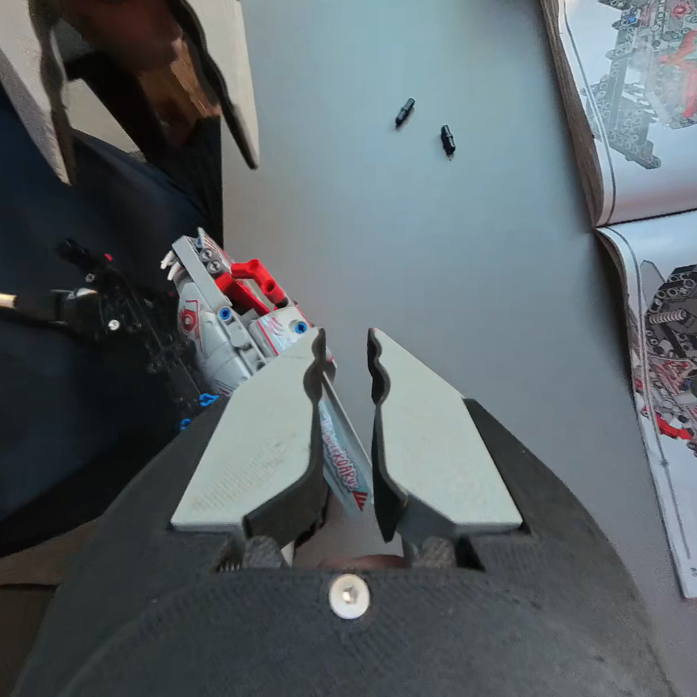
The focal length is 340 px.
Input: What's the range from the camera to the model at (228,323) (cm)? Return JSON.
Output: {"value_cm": 15.1}
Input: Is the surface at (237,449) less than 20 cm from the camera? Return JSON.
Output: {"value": true}
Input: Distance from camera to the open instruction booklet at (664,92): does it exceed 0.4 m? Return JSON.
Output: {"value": false}
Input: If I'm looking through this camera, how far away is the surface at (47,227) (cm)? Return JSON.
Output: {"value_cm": 20.0}
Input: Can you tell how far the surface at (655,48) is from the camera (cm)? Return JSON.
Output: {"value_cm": 19.3}
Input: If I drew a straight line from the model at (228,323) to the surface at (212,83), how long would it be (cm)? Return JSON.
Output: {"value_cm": 11.4}
